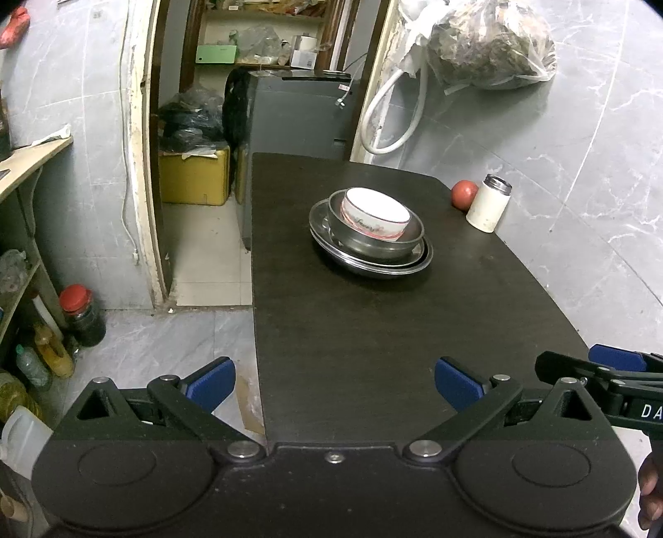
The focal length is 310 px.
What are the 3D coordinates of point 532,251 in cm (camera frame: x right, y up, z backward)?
(37.0, 5.4, -49.8)

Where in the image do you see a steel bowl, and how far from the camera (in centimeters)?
(372, 242), 35.2 centimeters

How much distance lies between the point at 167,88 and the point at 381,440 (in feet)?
7.06

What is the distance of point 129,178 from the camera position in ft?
2.53

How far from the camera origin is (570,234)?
1.347 feet

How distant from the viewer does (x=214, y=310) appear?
122.9 centimetres

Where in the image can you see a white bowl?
(376, 213)

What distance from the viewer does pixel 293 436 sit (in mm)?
208

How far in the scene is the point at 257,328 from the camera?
28.0cm

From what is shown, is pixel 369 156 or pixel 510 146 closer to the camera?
pixel 510 146

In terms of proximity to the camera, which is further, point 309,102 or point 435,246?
point 309,102

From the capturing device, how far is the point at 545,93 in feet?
1.34

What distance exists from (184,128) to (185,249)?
68.8cm

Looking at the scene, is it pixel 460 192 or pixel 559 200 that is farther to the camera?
pixel 460 192

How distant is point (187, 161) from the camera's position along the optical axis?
1.53m

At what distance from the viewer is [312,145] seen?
1.23m

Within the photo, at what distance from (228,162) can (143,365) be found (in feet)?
4.12

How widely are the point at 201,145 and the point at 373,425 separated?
1.73 metres

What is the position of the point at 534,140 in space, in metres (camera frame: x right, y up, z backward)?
(0.383, 0.272, -0.461)
